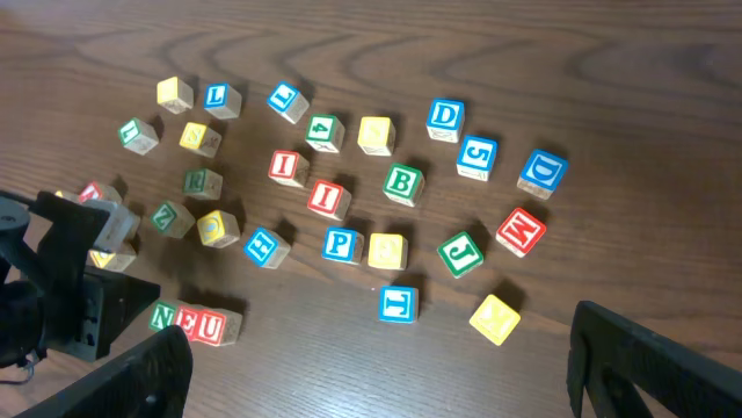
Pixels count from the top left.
Input: In a horizontally flipped, selfie-style version of this photo, is the block @ <542, 174> on the right or left?
Output: left
Input: If you stood opposite the camera facing the lens, which side is the yellow cube @ <495, 318> on, left or right?
Output: left
Input: If a banner gradually covered the image from the bottom up, which of the block @ <542, 174> or the yellow cube @ <495, 318> would be hidden first?
Output: the yellow cube
Input: A horizontal line sweeps down the photo from the top edge. Which of the block @ <542, 174> or the yellow cube @ <495, 318> does it touch first?
Output: the block
